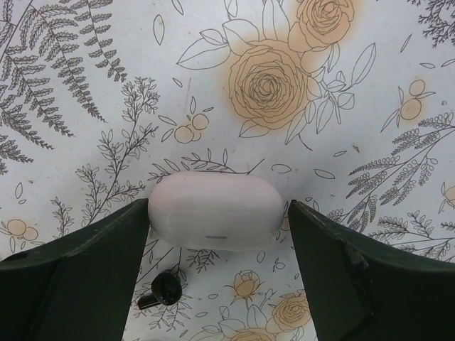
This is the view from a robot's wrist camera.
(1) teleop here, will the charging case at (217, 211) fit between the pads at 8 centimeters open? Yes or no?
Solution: yes
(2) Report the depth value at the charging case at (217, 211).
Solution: That's 13.0 centimeters.
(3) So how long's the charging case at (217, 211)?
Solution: Maybe 6.7 centimeters.
